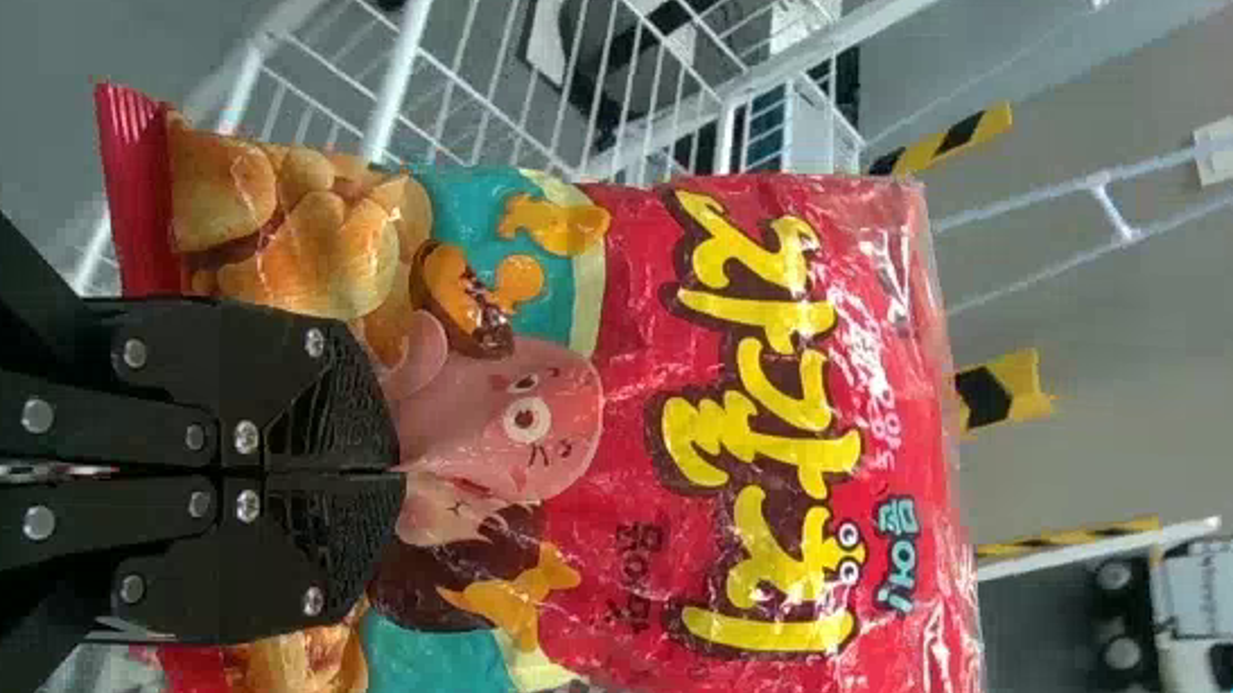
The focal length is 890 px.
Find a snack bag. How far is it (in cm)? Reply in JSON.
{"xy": [671, 393], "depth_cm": 19.6}
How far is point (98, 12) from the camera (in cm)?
125.9
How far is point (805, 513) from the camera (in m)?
0.202
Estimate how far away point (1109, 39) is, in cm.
171.8
